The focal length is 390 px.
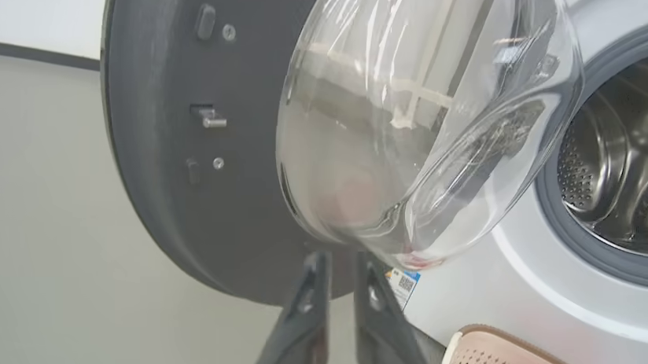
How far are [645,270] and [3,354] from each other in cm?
87.0

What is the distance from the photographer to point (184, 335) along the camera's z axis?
1.860 feet

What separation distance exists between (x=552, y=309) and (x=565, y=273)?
0.07 metres

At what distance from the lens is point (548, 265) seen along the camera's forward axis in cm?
56.2

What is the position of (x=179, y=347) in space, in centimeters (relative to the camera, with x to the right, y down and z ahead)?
(-21.4, 24.6, 54.8)

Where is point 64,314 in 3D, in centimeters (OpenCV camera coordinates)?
(-37.6, 19.1, 54.0)

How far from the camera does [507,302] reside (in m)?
0.62

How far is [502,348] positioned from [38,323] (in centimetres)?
69.7

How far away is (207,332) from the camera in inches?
22.94

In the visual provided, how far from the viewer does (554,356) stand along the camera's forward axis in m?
0.57

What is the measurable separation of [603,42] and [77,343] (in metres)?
0.80

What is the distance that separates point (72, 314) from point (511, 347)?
680 mm

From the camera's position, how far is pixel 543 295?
1.885 ft

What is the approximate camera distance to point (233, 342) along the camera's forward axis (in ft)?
1.91

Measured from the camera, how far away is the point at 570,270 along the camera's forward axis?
54.7 cm

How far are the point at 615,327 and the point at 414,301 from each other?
1.138ft

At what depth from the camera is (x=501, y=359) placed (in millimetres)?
584

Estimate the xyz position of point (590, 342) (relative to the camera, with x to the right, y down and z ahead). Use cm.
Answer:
(41.0, 24.4, 53.3)
